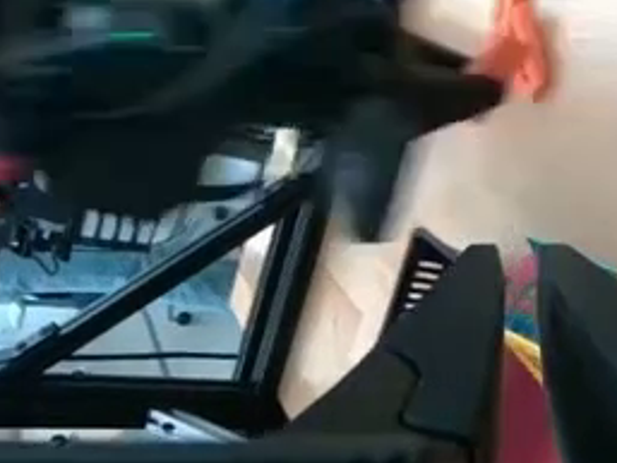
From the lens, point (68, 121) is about 0.265 m away.
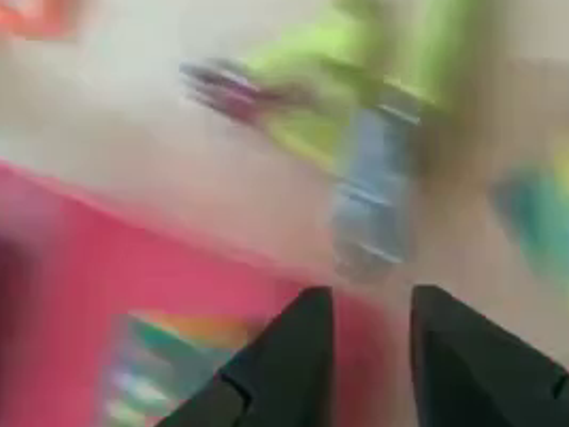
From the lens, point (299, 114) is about 0.277 m away.
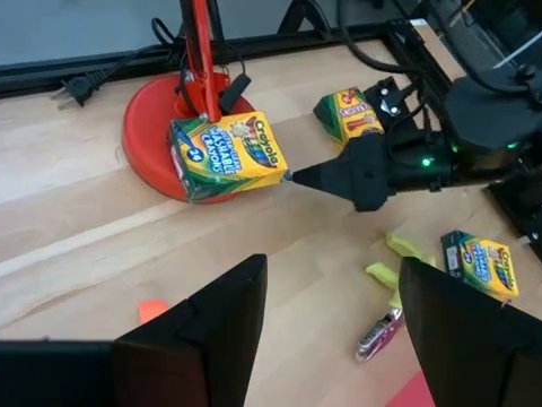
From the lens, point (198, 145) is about 0.345 m away.
